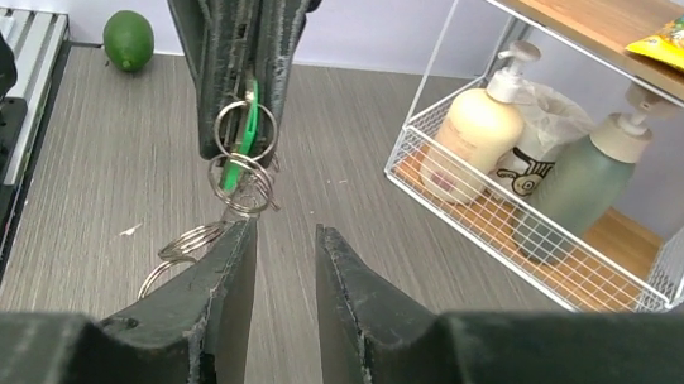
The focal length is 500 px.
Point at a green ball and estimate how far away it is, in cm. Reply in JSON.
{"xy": [129, 39], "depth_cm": 61.8}
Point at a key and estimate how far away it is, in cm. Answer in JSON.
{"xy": [252, 114], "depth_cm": 14.4}
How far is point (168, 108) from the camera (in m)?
0.61
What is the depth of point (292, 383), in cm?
39.9
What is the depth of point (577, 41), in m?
0.39
